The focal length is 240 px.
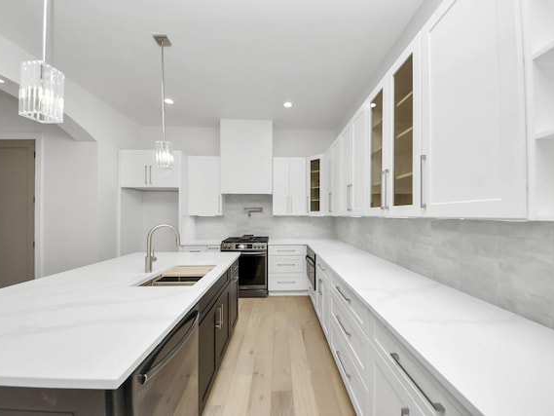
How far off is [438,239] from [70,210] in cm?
428

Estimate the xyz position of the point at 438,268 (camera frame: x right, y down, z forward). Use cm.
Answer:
(106, 40, 153)

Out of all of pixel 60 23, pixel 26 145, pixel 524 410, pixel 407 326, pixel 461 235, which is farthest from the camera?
pixel 26 145

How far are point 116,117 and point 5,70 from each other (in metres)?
1.49

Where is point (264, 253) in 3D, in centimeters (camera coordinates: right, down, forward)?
(-19, 72, 375)

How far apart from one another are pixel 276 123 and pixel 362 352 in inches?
143

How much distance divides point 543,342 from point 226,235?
157 inches

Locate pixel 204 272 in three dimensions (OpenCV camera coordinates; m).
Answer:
(-0.60, 0.55, 2.05)

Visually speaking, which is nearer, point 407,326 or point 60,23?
point 407,326

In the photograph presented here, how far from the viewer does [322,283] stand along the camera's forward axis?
8.42ft

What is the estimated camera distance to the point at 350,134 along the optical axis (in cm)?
234

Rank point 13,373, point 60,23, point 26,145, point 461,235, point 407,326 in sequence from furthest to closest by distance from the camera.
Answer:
point 26,145 > point 60,23 > point 461,235 > point 407,326 > point 13,373

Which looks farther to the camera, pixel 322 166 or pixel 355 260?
pixel 322 166

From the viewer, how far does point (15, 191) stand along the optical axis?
3369 mm

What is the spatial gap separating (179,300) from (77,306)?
459 mm

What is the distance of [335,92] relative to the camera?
9.96 ft

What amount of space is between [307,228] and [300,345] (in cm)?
223

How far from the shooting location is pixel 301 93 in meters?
3.06

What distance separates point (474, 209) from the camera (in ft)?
2.84

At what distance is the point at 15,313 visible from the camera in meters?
1.09

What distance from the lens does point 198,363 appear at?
1415 mm

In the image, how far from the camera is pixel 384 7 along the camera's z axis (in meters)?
1.74
